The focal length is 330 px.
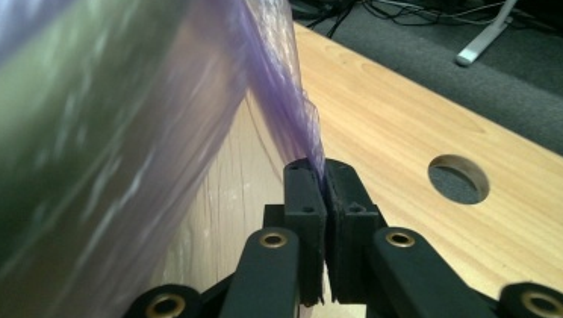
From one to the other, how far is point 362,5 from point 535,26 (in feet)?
2.732

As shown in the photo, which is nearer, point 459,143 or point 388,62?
point 459,143

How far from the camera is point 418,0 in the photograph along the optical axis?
1.685m

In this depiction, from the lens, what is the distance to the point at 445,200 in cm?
25.4

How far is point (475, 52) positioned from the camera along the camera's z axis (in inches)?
55.25

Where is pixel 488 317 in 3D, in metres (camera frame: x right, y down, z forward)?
(0.030, 0.023, 0.047)

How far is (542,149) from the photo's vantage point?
0.944 feet

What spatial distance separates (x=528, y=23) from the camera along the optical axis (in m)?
1.562

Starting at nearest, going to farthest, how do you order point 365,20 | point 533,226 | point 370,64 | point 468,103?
point 533,226 < point 370,64 < point 468,103 < point 365,20

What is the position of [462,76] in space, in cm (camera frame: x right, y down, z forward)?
(75.5, -34.5, 135.4)

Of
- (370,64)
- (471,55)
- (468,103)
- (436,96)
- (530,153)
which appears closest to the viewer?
(530,153)

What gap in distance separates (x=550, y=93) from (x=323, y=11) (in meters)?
1.021

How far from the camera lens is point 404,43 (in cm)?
148.6

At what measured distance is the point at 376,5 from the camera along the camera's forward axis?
1666 millimetres

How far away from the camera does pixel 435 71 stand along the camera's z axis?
136.9 cm

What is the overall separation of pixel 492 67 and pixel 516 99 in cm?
19.7

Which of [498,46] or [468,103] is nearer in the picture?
[468,103]

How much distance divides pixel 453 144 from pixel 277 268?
0.278 metres

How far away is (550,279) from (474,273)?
0.052 metres

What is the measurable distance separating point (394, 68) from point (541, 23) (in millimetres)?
844

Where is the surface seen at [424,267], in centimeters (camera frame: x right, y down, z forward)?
(2.6, 2.0, 6.0)

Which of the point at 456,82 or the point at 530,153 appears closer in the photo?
the point at 530,153

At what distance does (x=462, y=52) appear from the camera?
1.400 m
